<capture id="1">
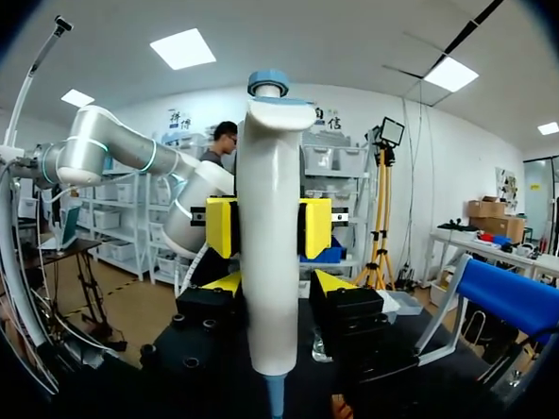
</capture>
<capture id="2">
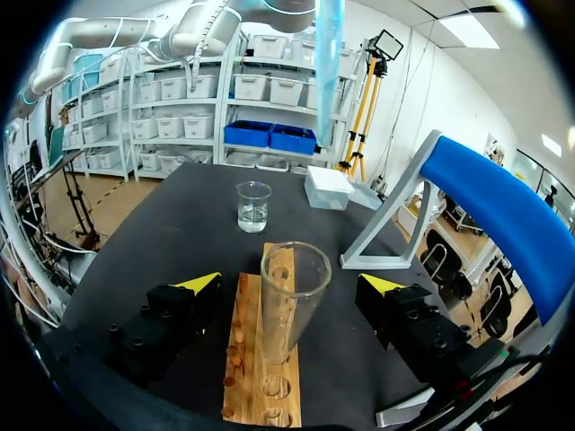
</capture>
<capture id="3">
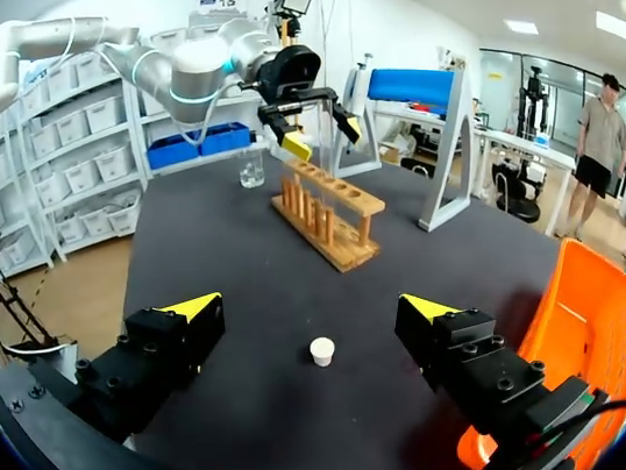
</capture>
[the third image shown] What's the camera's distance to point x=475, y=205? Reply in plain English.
That's 0.45 m.
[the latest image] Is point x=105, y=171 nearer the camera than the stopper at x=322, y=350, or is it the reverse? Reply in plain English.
The stopper at x=322, y=350 is closer.
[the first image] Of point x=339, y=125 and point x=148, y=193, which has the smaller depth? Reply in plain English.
Point x=148, y=193 is in front.
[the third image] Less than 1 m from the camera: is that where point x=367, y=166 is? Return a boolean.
True
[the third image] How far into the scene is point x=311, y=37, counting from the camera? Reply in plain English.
Approximately 2.08 m.
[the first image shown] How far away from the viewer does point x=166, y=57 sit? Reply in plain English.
Approximately 1.44 m.
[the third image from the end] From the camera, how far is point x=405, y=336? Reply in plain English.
Somewhere near 0.38 m.
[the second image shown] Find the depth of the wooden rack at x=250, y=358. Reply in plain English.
The camera is 0.16 m from the wooden rack at x=250, y=358.
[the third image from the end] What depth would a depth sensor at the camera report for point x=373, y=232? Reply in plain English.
Maybe 1.61 m.
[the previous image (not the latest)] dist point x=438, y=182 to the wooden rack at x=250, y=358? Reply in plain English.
The distance is about 0.31 m.
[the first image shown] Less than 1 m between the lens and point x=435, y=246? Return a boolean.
False
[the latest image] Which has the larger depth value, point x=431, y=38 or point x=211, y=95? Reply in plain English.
point x=431, y=38
